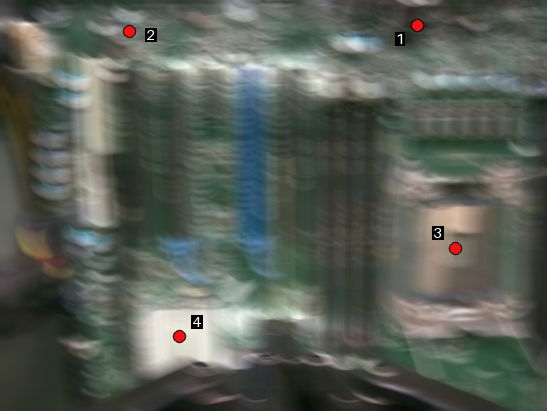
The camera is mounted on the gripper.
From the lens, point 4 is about 21.3 cm away.
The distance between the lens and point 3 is 22.3 cm.
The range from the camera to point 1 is 20.5 cm.
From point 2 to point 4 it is 16.9 cm.
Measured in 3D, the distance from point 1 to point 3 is 12.3 cm.
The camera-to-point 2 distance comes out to 20.5 cm.
